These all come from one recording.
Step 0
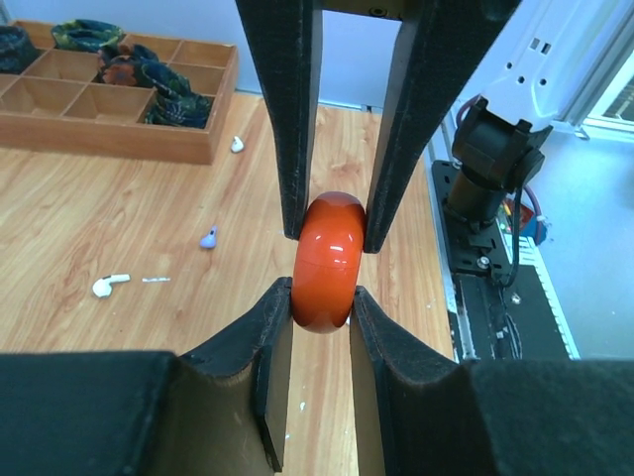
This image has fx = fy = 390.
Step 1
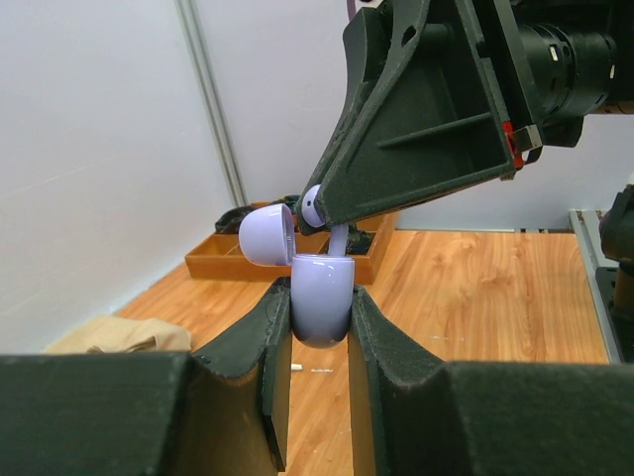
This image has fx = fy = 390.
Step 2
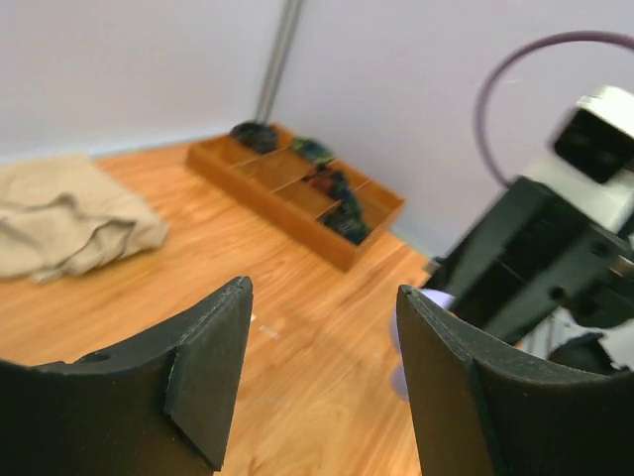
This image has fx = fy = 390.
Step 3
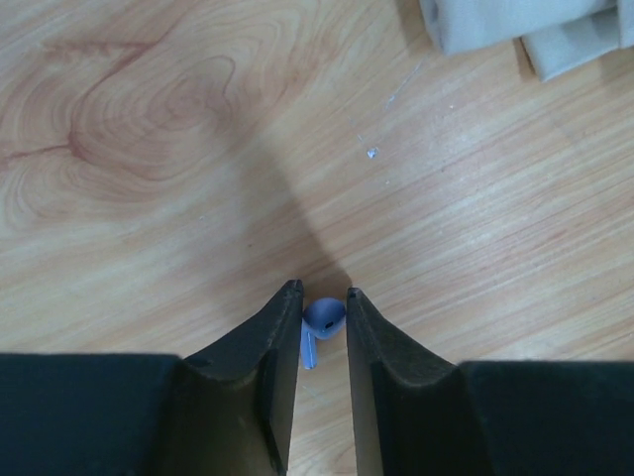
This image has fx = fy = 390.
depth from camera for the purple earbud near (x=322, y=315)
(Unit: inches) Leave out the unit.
5.8
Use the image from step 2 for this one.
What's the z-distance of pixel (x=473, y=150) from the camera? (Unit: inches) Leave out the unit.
28.6
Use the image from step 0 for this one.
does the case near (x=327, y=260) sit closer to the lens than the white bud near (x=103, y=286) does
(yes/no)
yes
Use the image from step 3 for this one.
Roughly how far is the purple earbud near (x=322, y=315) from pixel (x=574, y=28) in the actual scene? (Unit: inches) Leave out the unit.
4.9
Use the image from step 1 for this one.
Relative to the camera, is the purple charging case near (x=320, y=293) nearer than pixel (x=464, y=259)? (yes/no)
yes
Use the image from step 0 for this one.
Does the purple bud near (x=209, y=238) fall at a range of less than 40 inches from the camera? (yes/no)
yes
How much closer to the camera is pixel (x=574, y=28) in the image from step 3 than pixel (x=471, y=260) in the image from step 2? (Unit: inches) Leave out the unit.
4.1
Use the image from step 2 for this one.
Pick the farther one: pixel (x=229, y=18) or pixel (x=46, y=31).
pixel (x=229, y=18)
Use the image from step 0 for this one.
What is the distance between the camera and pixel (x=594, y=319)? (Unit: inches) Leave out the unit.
16.2
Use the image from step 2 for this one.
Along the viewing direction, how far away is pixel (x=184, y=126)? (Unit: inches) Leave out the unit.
30.6
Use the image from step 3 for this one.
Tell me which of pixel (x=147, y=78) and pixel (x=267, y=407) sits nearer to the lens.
pixel (x=267, y=407)
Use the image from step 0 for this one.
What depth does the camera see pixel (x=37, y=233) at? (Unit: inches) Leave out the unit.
15.6
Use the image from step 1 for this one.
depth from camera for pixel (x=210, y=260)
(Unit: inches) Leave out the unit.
27.1
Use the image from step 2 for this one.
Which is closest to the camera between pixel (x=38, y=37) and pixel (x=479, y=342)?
pixel (x=479, y=342)
